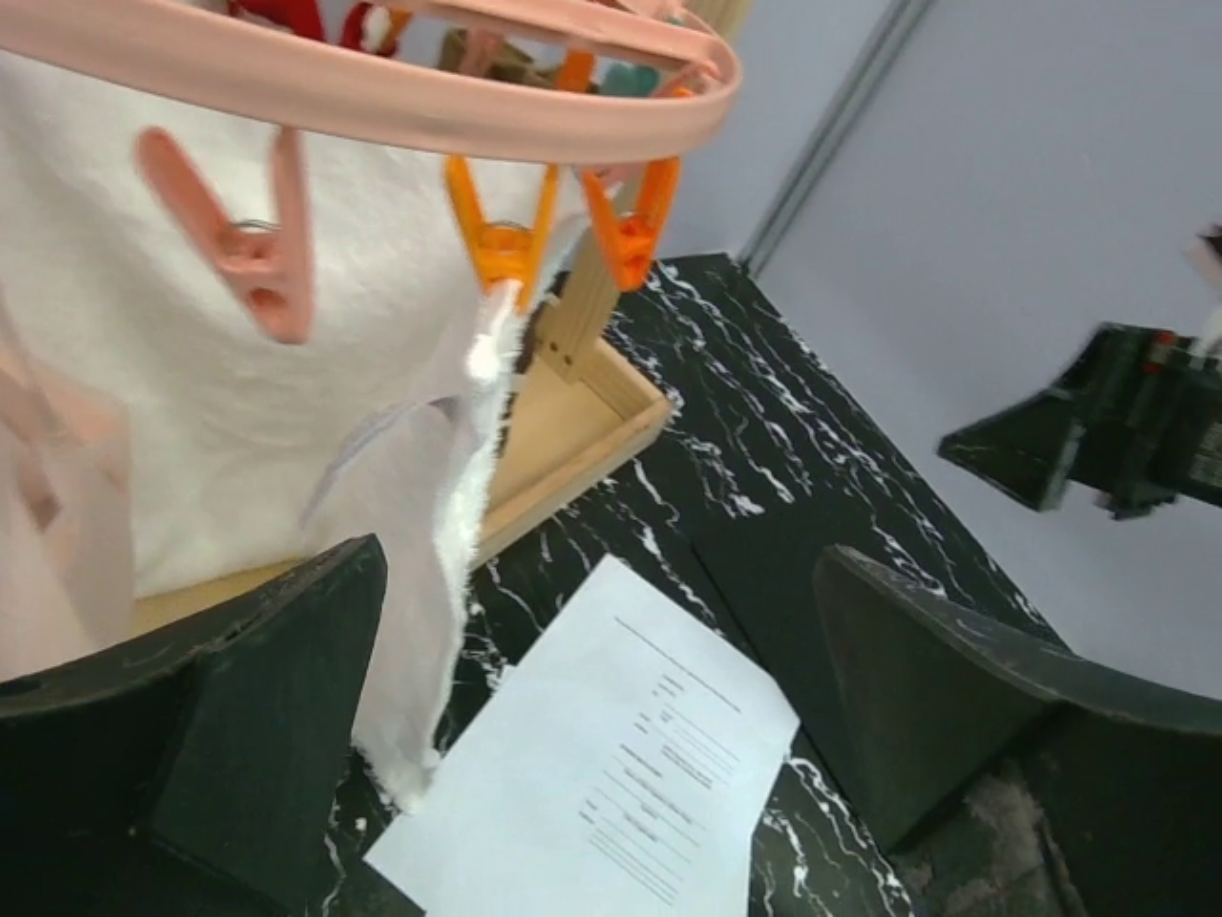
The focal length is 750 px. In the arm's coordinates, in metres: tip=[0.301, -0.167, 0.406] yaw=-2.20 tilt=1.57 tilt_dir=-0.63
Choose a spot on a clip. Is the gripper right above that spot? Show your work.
Clip: at (264, 258)
Spot straight below the gripper: (379, 910)
Error right in the image ≈ -0.087 m
Error up in the image ≈ 0.074 m
Image right, in the arm's axes = (cos(yaw), sin(yaw)) = (cos(-2.20), sin(-2.20)) = (-0.589, -0.808)
Image up, in the arm's axes = (-sin(yaw), cos(yaw)) = (0.808, -0.589)
Move = error right × image right + error up × image up = -0.087 × (-0.589, -0.808) + 0.074 × (0.808, -0.589) = (0.111, 0.027) m
New position = tip + move = (0.301, -0.167) + (0.111, 0.027) = (0.412, -0.140) m
Length of the move = √(0.111² + 0.027²) = 0.114 m
Lined up (within 0.02 m)? 0.114 ≥ 0.02, so no
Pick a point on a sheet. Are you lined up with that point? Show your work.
Sheet: at (604, 788)
Spot straight below the gripper: (379, 910)
Error right in the image ≈ 0.137 m
Error up in the image ≈ 0.085 m
Image right, in the arm's axes = (cos(yaw), sin(yaw)) = (cos(-2.20), sin(-2.20)) = (-0.589, -0.808)
Image up, in the arm's axes = (-sin(yaw), cos(yaw)) = (0.808, -0.589)
Move = error right × image right + error up × image up = 0.137 × (-0.589, -0.808) + 0.085 × (0.808, -0.589) = (-0.012, -0.161) m
New position = tip + move = (0.301, -0.167) + (-0.012, -0.161) = (0.289, -0.328) m
Length of the move = √((-0.012)² + (-0.161)²) = 0.161 m
Lined up (within 0.02 m)? 0.161 ≥ 0.02, so no
